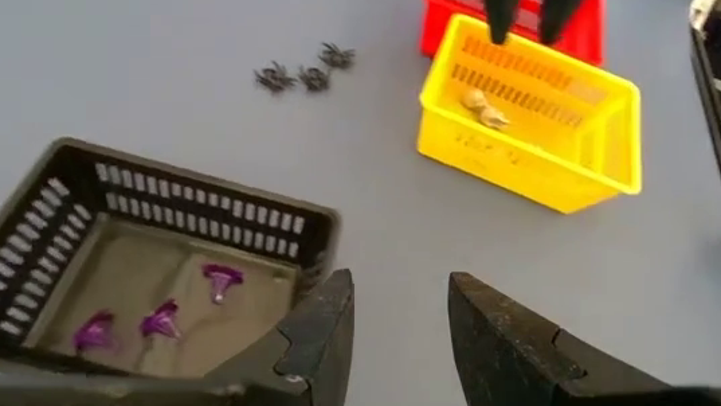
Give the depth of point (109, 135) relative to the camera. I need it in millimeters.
Around 289 millimeters.
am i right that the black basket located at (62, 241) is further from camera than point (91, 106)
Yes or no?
No.
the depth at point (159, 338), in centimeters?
Around 22.9 centimeters.
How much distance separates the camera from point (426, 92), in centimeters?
Around 28.8 centimeters.
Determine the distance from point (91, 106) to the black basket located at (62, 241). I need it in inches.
Around 4.5 inches.
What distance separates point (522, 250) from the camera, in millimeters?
Around 312 millimeters.
